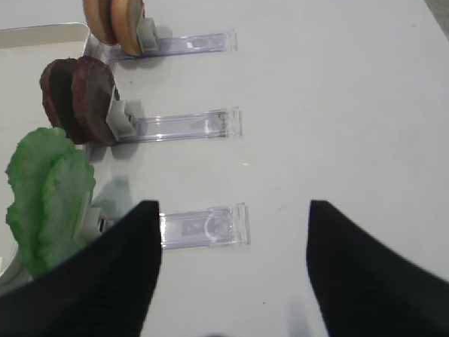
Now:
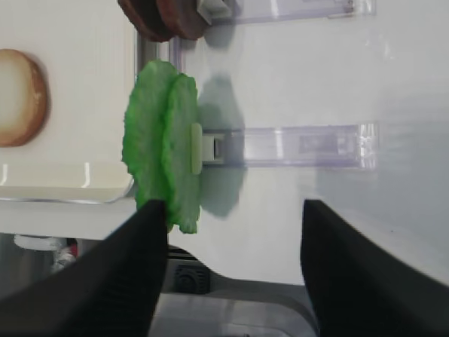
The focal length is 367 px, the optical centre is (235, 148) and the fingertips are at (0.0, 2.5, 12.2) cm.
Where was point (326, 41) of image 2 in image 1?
[207, 152]
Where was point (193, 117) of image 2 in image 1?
[85, 187]
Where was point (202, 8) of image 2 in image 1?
[110, 121]
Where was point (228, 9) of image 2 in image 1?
[133, 130]
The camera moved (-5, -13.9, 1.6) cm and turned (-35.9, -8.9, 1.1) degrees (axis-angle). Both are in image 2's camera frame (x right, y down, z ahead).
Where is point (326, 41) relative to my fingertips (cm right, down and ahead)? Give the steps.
In image 1: (207, 152)
Lens distortion: small
Corrected for the turn = (207, 152) rotated by (35.9, 8.9, -1.1) degrees = (264, -112)
Parallax in y = -112 - 41 = -153 px
Pixels from centre = -112 - 148 = -260 px
Depth = (focal length × move down - pixels from centre × move ahead) / parallax = (367 × (-13.9) - (-260) × 1.6) / (-153) = (-5101.3 - (-416)) / (-153) = -4685.3 / (-153) = 30.6 cm
Right of the camera = (x - centre x) × depth / focal length = (326 - 235) × 30.6 / 367 = 7.6 cm
Down from the camera = (y - centre y) × depth / focal length = (41 - 148) × 30.6 / 367 = -8.9 cm
From the fingertips = (right, down, depth) - fingertips = (7.6, -8.9, 30.6) - (0.0, 2.5, 12.2) = (7.6, -11.4, 18.4) cm
Would the fingertips close on that exact spot? no
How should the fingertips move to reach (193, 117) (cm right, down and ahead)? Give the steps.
In image 1: (85, 187)
Lens distortion: small
Corrected for the turn = (85, 187) rotated by (35.9, 8.9, -1.1) degrees = (132, -55)
Parallax in y = -55 - 117 = -172 px
Pixels from centre = -55 - 148 = -203 px
Depth = (focal length × move down - pixels from centre × move ahead) / parallax = (367 × (-13.9) - (-203) × 1.6) / (-172) = (-5101.3 - (-324.8)) / (-172) = -4776.5 / (-172) = 27.8 cm
Right of the camera = (x - centre x) × depth / focal length = (193 - 235) × 27.8 / 367 = -3.2 cm
Down from the camera = (y - centre y) × depth / focal length = (117 - 148) × 27.8 / 367 = -2.3 cm
From the fingertips = (right, down, depth) - fingertips = (-3.2, -2.3, 27.8) - (0.0, 2.5, 12.2) = (-3.2, -4.8, 15.6) cm
Would the fingertips close on that exact spot? no
